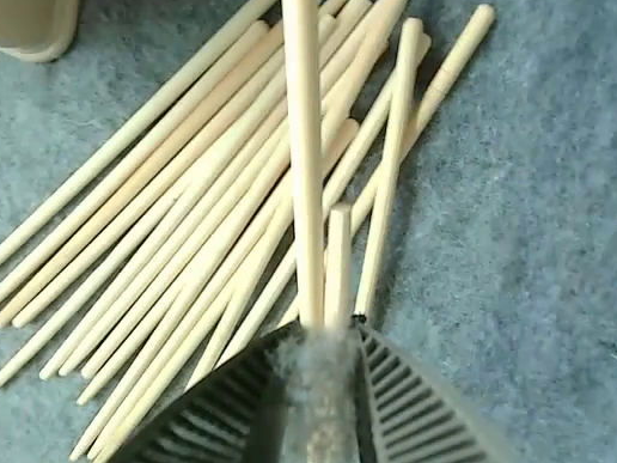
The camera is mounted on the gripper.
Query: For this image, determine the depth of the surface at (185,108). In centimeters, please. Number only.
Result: 18.4
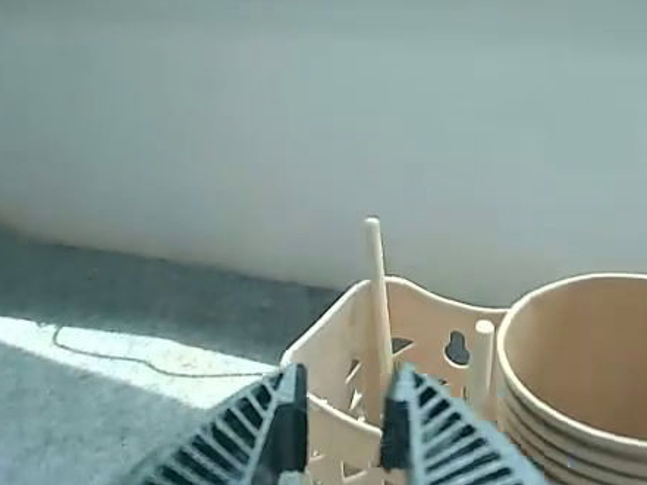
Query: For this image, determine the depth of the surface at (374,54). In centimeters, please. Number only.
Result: 44.5
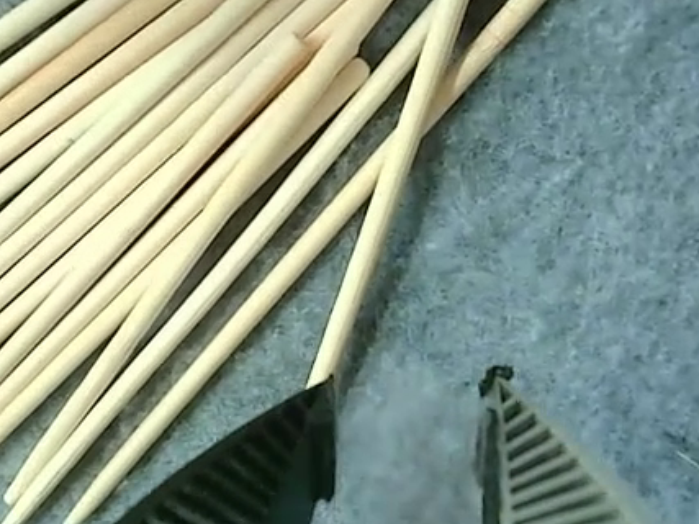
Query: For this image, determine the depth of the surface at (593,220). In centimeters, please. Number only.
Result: 15.5
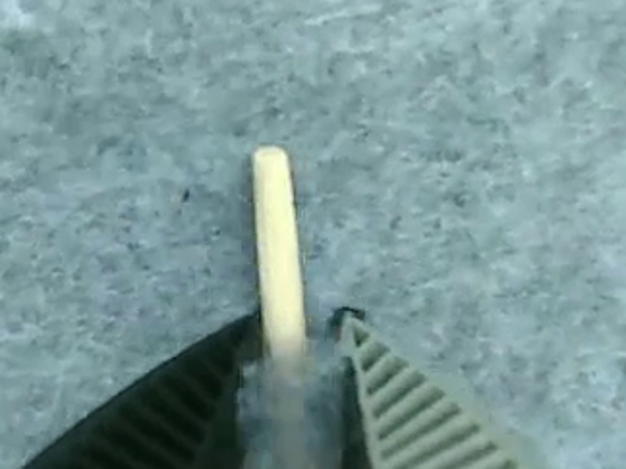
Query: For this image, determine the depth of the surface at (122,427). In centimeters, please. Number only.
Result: 10.5
